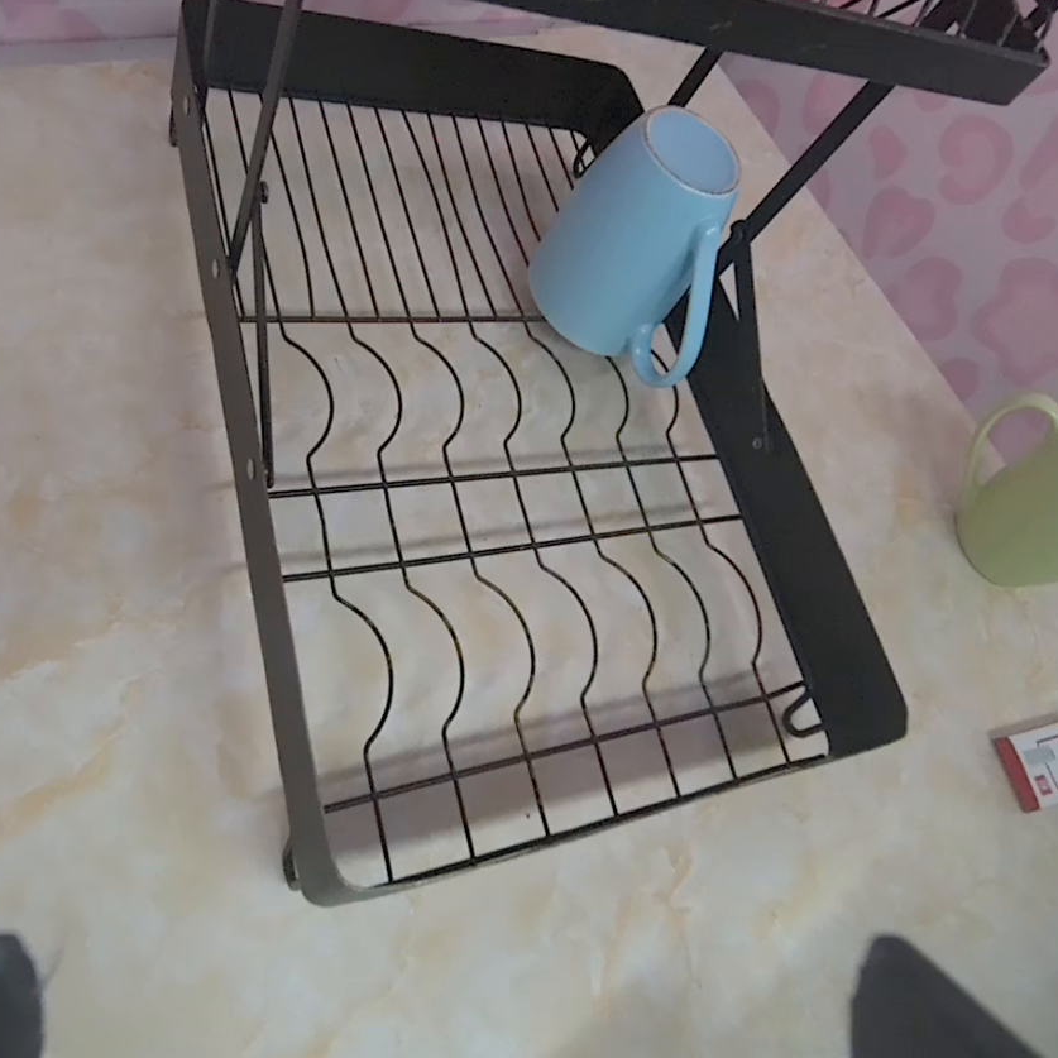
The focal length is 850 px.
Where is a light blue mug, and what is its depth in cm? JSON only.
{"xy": [636, 237], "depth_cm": 42.5}
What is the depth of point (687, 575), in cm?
44.6
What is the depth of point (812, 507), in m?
0.434
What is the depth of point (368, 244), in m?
0.471
